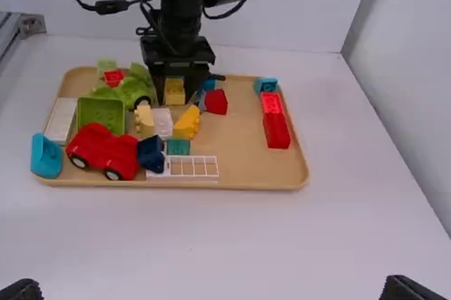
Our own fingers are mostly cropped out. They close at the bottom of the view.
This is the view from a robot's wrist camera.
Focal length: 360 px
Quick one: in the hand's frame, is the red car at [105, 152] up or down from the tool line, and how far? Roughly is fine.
down 109 mm
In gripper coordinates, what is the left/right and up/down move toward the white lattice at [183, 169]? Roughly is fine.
left 39 mm, then down 140 mm
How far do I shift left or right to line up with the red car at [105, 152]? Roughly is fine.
left 137 mm
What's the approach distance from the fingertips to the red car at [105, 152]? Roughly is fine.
348 mm
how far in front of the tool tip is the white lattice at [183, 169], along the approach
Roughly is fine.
361 mm
